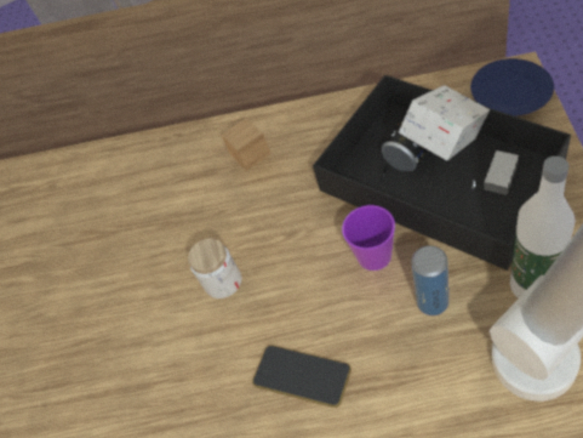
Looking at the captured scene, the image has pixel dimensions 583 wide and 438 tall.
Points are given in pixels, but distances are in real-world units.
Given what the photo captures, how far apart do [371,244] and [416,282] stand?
0.179m

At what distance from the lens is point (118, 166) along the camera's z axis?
1.343 meters

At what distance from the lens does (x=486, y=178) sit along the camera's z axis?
43.01 inches

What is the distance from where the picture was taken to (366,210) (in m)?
1.042

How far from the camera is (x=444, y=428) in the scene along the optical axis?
0.892 meters

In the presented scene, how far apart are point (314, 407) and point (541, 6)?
7.607ft

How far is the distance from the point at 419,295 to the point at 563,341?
0.800 ft

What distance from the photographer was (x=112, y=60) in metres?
1.503

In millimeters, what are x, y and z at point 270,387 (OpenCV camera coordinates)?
(-30, 258, 981)

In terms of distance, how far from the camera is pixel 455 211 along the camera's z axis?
1.095 m

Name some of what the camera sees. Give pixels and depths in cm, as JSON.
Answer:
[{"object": "plate", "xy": [512, 86], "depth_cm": 123.5}, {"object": "jar", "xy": [215, 268], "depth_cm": 103.2}, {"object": "can", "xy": [430, 279], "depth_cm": 89.7}, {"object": "bottle", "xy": [542, 227], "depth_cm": 81.0}]

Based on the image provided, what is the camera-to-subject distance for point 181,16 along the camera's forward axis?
142.0 cm

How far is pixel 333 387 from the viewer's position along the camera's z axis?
3.141 ft

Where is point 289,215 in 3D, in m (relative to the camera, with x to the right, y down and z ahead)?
(-0.003, -0.007, 1.175)

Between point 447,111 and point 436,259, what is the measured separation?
263mm

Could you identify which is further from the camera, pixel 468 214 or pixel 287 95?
pixel 287 95
